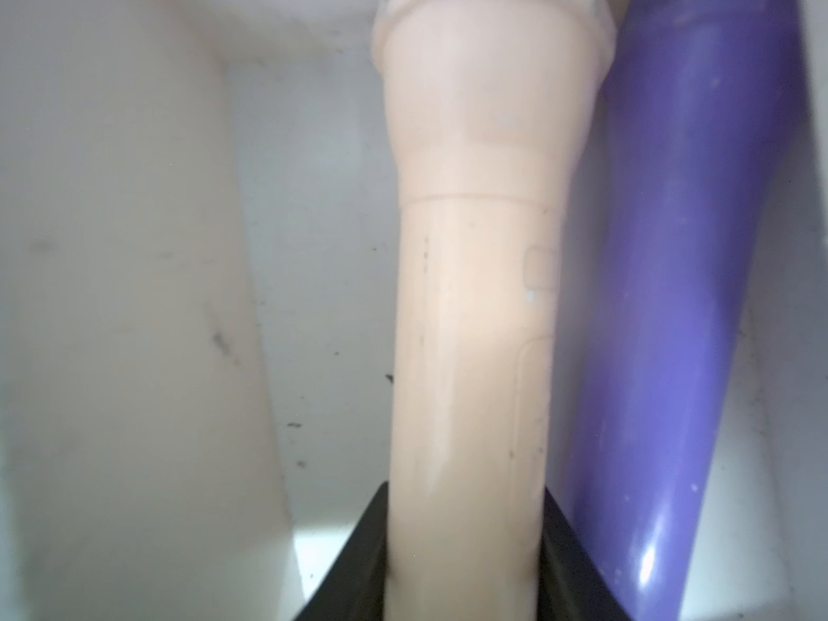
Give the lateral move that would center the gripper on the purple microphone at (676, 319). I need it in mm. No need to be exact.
49mm to the right
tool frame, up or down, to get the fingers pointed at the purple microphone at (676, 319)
up
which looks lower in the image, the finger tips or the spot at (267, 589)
the spot at (267, 589)
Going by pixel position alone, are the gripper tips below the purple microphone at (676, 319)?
yes
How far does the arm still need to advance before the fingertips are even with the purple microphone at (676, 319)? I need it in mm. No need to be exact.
around 9mm
